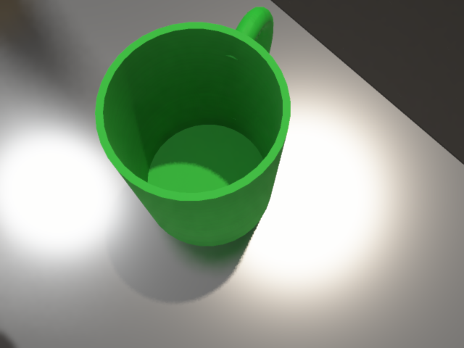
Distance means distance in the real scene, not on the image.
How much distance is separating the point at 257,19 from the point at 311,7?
2.938 feet

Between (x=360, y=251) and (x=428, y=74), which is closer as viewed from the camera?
(x=360, y=251)

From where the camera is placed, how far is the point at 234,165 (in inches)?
10.99

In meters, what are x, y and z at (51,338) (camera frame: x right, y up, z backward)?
(-0.094, -0.086, -0.256)

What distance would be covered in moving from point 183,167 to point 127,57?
97 millimetres

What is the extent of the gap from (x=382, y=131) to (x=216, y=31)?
13.7cm

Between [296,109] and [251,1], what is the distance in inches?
3.20

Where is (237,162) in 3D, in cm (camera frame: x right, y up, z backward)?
(0.3, 0.7, -28.0)

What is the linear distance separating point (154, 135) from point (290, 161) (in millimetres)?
80

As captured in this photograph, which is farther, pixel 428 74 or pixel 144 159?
pixel 428 74

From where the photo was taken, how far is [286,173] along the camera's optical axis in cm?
28.2

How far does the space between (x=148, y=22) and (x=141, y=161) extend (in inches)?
4.17

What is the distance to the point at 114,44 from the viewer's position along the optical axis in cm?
30.8

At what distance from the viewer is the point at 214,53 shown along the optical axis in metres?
0.211

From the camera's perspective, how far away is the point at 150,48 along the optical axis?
0.652 ft

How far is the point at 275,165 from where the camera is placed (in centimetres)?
19.5

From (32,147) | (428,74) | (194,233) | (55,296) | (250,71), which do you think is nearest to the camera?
(250,71)

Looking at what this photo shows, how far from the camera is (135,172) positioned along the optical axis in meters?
0.239

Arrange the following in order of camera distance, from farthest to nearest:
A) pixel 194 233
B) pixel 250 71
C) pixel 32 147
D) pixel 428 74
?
pixel 428 74, pixel 32 147, pixel 194 233, pixel 250 71

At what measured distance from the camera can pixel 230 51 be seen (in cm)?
20.5

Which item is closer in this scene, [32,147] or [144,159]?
[144,159]

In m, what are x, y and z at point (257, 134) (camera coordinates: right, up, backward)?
(0.014, 0.021, -0.263)

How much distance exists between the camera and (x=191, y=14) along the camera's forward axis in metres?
0.314
